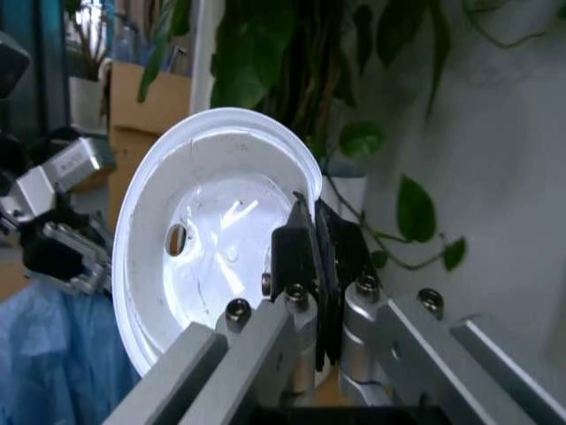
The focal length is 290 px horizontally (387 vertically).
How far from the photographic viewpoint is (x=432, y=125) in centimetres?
81.9

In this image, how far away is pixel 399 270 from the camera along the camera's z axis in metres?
0.917

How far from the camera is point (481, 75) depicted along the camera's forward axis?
70.7 cm

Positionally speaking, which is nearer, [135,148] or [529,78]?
[529,78]

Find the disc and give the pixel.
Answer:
[209,257]

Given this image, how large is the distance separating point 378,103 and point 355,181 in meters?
0.457

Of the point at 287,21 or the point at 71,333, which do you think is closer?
the point at 71,333

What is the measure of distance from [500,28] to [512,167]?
0.787 feet

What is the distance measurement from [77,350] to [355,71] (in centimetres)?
83.7

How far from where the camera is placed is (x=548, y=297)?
0.587m

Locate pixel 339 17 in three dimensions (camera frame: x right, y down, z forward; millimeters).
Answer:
(124, -321, 618)

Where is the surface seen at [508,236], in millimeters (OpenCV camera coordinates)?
(522, 39, 654)

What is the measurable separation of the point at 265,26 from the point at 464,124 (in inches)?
22.73

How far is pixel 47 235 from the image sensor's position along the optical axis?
24.5 centimetres

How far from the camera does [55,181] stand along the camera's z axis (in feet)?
0.835

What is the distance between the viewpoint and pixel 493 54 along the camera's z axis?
68.6 cm

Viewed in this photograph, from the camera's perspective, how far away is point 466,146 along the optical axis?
0.740 metres

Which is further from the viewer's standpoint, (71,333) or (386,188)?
(386,188)
